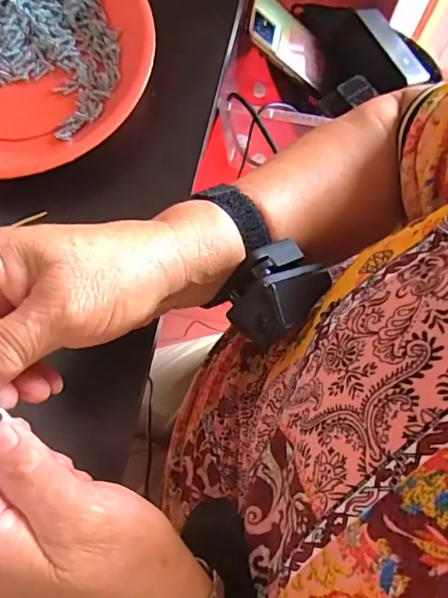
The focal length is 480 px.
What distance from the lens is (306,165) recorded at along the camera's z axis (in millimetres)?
299

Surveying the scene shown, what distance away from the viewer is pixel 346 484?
18.6 cm

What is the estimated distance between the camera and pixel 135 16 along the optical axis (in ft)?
1.152

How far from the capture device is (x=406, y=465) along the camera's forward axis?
0.172 meters

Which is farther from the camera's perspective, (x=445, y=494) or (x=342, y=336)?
(x=342, y=336)

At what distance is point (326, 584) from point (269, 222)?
177 millimetres

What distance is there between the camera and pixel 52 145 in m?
0.339

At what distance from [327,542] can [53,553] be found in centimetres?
10.3

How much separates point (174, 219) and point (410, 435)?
0.145 meters

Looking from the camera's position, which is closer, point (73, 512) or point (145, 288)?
point (73, 512)

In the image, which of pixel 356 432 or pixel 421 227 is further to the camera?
pixel 421 227

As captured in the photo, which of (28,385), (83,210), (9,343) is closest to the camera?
(9,343)

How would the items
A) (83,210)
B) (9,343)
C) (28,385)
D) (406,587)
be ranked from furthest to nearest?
(83,210) → (28,385) → (9,343) → (406,587)

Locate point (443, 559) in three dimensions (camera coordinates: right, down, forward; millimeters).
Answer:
(71, 84, 152)

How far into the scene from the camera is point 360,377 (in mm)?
199

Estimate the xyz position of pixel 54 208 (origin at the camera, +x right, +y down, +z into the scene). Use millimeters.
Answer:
(-126, -66, 356)

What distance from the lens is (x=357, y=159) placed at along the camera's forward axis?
11.90 inches

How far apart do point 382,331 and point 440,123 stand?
5.48 inches

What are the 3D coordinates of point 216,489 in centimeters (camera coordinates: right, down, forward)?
(-0.5, 12.5, 30.2)

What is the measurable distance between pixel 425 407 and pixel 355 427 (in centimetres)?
2.9

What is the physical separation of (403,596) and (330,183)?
0.215 metres

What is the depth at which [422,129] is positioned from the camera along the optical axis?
0.287 m

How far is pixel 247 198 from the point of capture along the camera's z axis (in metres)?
0.265
